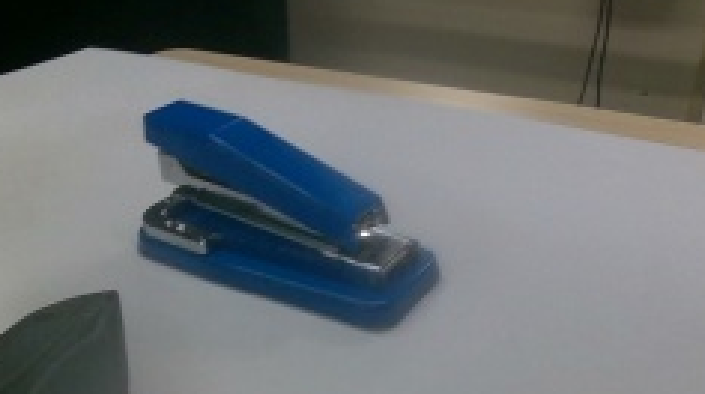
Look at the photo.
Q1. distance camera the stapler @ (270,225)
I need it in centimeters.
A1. 26.3

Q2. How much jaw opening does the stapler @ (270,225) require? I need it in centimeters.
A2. 5.9

